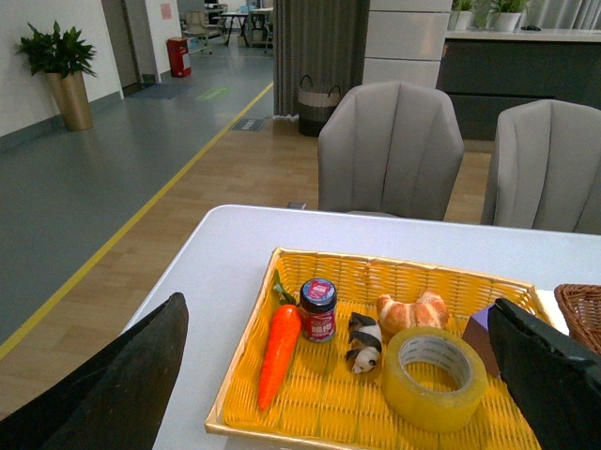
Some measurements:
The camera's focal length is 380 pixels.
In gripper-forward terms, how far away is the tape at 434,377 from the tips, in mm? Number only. 233
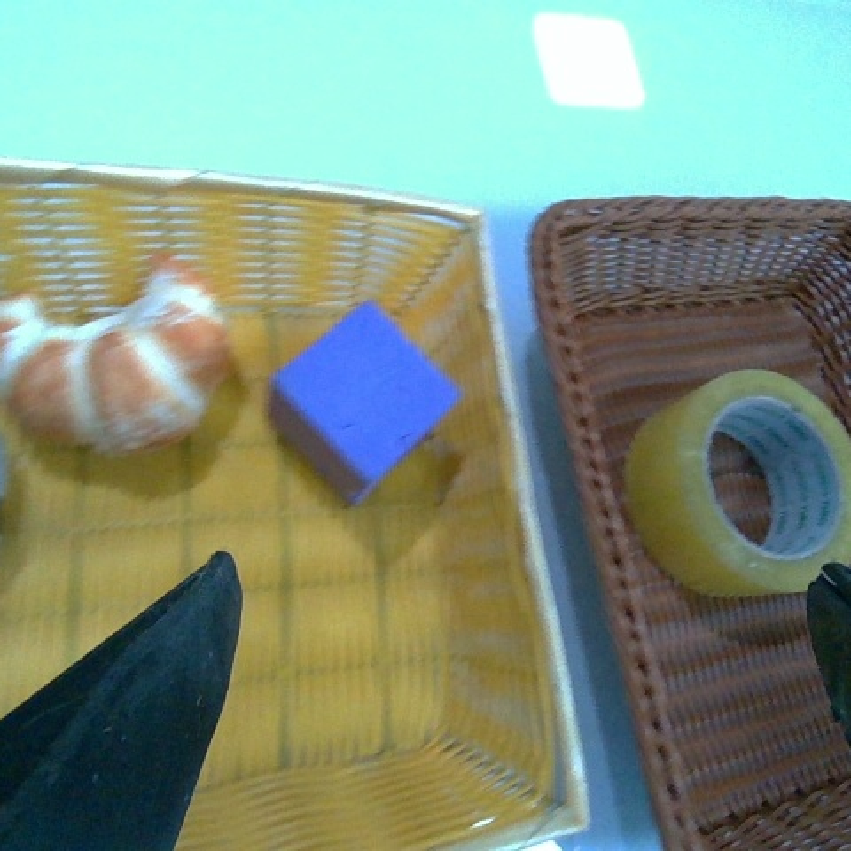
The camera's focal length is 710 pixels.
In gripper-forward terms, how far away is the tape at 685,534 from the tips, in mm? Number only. 182
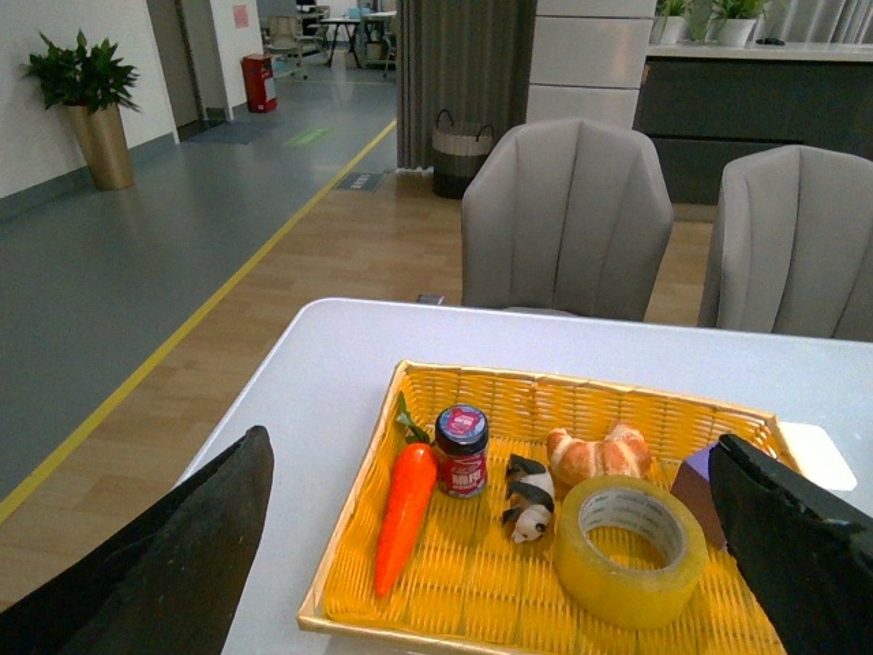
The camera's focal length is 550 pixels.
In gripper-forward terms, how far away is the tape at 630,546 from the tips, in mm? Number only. 235
